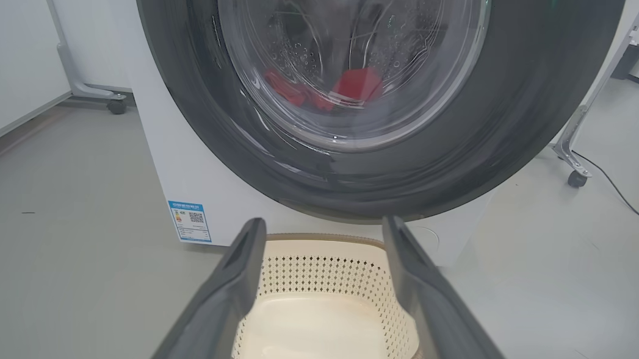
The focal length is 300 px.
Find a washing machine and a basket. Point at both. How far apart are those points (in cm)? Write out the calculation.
Washing machine: pixel (356, 85), depth ≈ 45.4 cm
Basket: pixel (326, 336), depth ≈ 48.9 cm
Gap in the image plane ≈ 40.4 cm
Depth gap = 48.9 - 45.4 = 3.5 cm
Straight-line distance = sqrt(gap in the image plane^2 + depth gap^2) = sqrt(40.4^2 + 3.5^2) = 40.6 cm
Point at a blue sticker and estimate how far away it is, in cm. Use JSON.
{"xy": [187, 211], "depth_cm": 53.3}
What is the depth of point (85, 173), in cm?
76.4
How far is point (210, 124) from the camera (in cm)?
39.0
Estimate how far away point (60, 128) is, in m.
0.931
